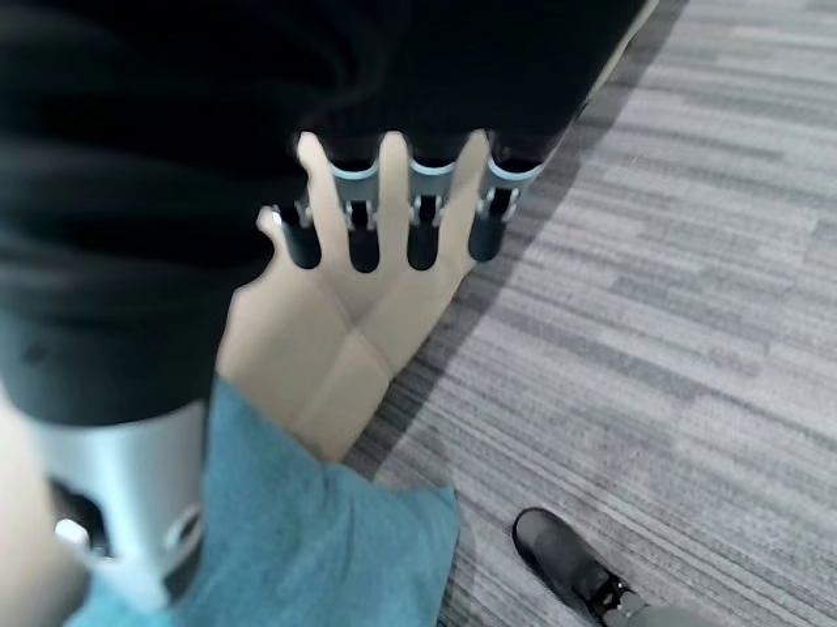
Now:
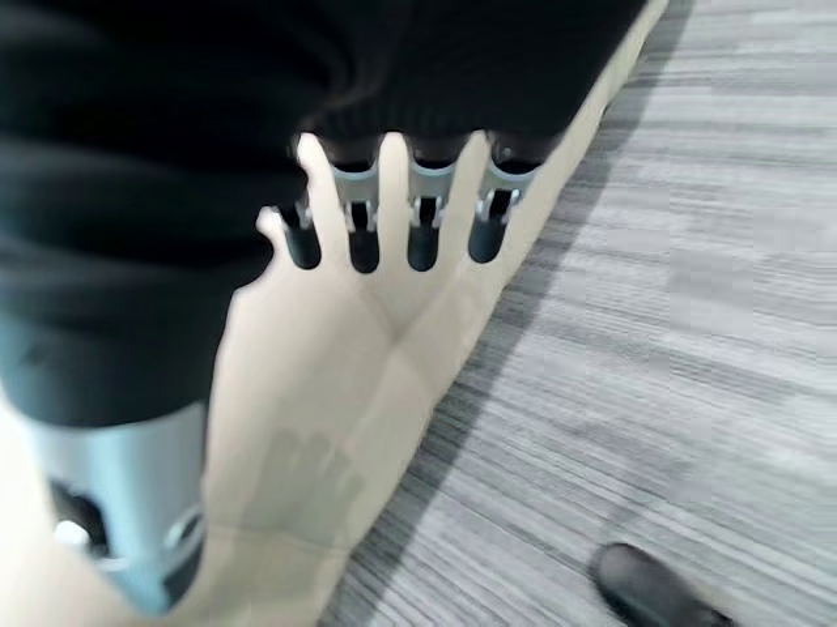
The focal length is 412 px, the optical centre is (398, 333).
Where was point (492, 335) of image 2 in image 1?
[452, 317]
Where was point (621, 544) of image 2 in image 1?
[538, 508]
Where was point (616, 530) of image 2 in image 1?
[536, 497]
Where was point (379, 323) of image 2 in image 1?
[341, 306]
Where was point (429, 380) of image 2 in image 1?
[387, 357]
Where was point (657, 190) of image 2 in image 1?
[618, 194]
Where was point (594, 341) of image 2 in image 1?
[541, 332]
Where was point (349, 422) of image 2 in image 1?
[309, 391]
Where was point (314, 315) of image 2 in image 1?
[281, 298]
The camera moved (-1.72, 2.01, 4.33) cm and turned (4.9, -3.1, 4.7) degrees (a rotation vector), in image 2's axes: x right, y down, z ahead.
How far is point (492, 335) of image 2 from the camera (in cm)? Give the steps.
In image 1: (452, 317)
Lens distortion: small
With the camera's turn undone = (452, 317) rotated by (-4.9, 3.1, -4.7) degrees = (475, 347)
Disparity in x = 475 - 492 = -17 px
Pixels from centre = 475 - 398 = 77 px
Depth = (focal length * move right - pixels from centre * move ahead) / disparity = (412 * (-1.72) - 77 * 4.33) / (-17) = (-708.64 - 333.41) / (-17) = -1042.05 / (-17) = 61.3 cm
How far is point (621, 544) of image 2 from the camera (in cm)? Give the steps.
In image 1: (538, 508)
Lens distortion: small
With the camera's turn undone = (538, 508) rotated by (-4.9, 3.1, -4.7) degrees = (586, 542)
Disparity in x = 586 - 621 = -35 px
Pixels from centre = 586 - 398 = 188 px
Depth = (focal length * move right - pixels from centre * move ahead) / disparity = (412 * (-1.72) - 188 * 4.33) / (-35) = (-708.64 - 814.04) / (-35) = -1522.68 / (-35) = 43.5 cm
